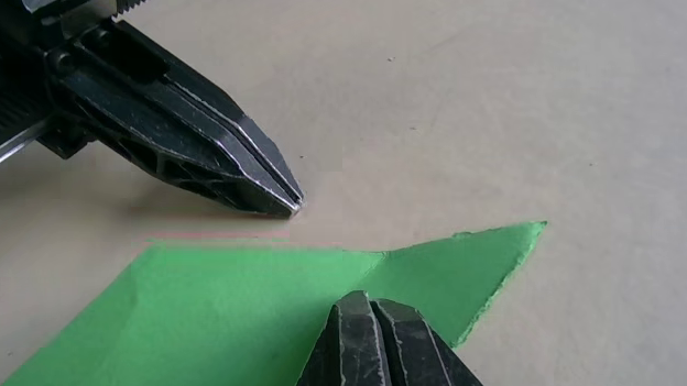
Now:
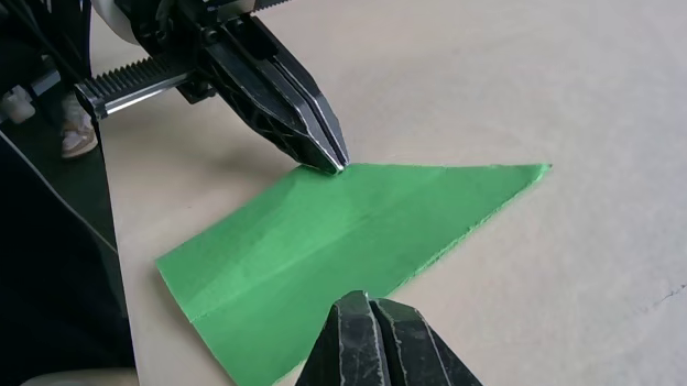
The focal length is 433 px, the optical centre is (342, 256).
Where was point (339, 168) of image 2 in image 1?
moved
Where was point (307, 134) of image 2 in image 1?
moved
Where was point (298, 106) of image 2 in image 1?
moved
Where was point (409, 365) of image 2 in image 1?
on the gripper
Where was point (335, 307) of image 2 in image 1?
on the gripper
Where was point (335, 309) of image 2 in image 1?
on the gripper
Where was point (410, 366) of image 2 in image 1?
on the gripper
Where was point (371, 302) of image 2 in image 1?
on the gripper
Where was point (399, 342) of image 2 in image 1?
on the gripper
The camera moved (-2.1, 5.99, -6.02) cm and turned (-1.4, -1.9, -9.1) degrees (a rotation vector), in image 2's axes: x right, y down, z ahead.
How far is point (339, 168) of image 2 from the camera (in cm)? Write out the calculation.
Match in image 1: it moved, so can't triangulate
Estimated depth ≈ 18.1 cm
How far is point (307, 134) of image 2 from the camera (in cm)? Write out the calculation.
Match in image 1: it moved, so can't triangulate
Estimated depth ≈ 17.2 cm
